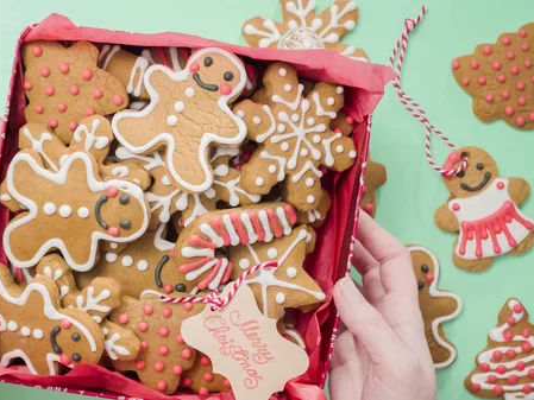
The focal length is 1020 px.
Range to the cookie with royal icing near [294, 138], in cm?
The camera is 65.0 centimeters from the cookie with royal icing near [294, 138].
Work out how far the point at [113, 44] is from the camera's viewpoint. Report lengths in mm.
659 millimeters from the camera.
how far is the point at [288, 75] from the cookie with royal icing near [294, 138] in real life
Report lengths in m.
I'd say 0.040 meters.
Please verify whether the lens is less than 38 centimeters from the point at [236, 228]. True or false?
False.
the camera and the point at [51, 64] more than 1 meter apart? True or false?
False.
